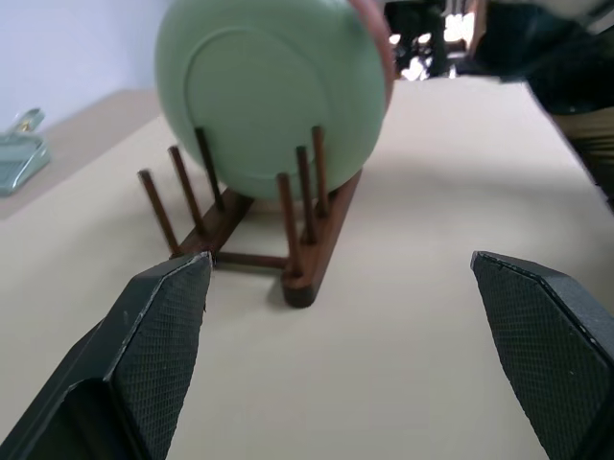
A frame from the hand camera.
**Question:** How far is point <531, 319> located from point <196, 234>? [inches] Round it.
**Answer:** Around 11 inches.

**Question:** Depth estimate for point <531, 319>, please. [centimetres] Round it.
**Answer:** Approximately 8 centimetres.

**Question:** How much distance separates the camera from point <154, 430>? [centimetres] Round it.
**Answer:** I'd say 7 centimetres.

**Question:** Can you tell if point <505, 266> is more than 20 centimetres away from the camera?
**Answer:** no

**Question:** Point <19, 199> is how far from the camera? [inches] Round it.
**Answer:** 18 inches or so.

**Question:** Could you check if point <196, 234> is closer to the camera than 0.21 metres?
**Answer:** no

